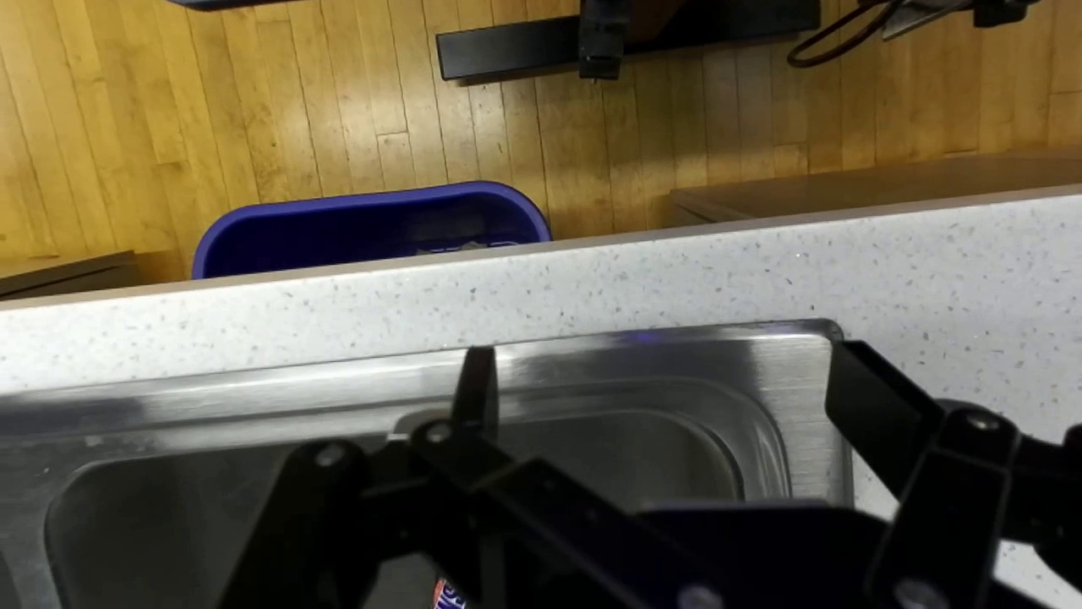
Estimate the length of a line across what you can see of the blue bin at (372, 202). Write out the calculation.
Real span: about 36.0 cm
Opposite edges: (199, 245), (538, 209)
Span in pixels = sqrt((538 - 199)^2 + (245 - 209)^2) = 341 px
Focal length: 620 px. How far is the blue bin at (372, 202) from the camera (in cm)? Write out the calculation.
Depth = focal length * real span / span in pixels = 620 * 36.0 / 341 = 65.5 cm
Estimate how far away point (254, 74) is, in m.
1.087
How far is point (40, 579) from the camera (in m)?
0.323
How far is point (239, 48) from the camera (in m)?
1.079
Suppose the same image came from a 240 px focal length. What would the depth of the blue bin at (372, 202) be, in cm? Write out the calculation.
Depth = focal length * real span / span in pixels = 240 * 36.0 / 341 = 25.3 cm
